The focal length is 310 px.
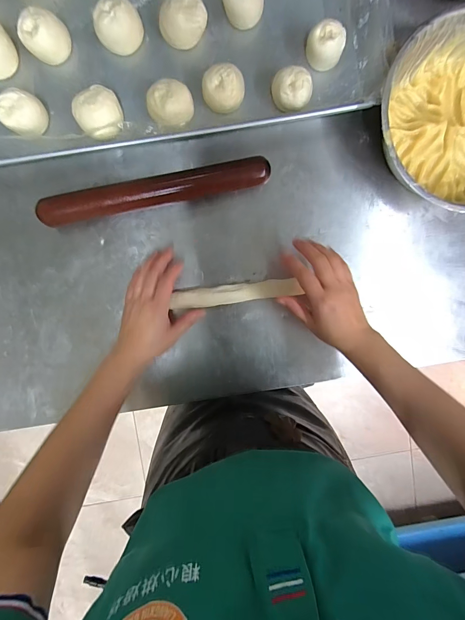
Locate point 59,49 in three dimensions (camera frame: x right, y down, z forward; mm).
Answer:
(-233, -351, 424)

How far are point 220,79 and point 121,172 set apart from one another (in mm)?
187

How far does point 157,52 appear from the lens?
0.454m

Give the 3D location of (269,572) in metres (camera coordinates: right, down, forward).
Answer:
(0.022, 0.153, 0.184)

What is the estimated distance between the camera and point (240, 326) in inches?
19.41

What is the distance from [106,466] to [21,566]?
122.9 cm

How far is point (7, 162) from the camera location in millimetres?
418

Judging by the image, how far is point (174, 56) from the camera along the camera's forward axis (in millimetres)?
456

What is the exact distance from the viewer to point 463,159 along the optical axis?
472 millimetres

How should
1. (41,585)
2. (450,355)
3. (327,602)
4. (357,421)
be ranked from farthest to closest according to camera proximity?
(357,421) > (450,355) > (41,585) > (327,602)

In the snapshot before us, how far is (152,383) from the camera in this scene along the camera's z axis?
0.487 meters

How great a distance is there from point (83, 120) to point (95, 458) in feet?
1.411

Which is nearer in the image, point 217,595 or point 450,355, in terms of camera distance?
point 217,595

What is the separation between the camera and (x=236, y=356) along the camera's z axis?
19.60 inches

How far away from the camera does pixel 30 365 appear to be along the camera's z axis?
476 mm

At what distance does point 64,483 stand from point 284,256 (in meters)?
0.361

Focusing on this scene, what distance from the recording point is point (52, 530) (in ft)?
0.995

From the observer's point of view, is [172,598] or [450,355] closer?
[172,598]

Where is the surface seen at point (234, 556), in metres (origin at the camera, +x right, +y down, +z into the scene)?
(0.001, 0.153, 0.195)

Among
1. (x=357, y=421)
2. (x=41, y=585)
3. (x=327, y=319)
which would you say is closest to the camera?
(x=41, y=585)

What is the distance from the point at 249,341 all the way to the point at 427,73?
0.476 meters

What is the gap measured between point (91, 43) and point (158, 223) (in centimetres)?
26.4

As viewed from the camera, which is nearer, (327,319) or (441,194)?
(327,319)
